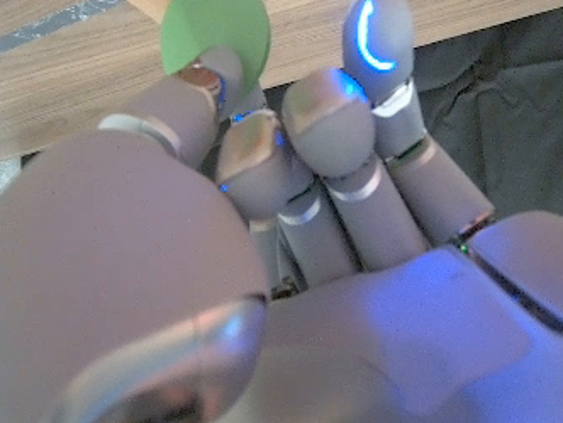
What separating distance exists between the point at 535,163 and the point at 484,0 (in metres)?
0.192

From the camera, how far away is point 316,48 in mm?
438

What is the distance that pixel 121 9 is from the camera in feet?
1.029

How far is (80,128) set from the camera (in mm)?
570

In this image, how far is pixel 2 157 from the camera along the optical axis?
656 millimetres

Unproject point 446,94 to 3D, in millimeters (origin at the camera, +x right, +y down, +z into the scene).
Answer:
(214, -140, 477)

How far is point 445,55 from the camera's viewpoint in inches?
18.72

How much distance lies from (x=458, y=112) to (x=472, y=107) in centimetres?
1.7

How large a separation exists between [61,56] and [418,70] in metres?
0.415

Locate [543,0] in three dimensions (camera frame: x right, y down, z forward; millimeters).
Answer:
(295, -218, 407)

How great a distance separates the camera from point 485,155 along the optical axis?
467mm

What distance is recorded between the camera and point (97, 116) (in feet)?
1.751

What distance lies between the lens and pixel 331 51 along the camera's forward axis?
44.9 cm

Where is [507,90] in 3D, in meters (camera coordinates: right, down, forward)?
(0.283, -0.139, 0.458)

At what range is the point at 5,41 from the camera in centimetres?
33.6
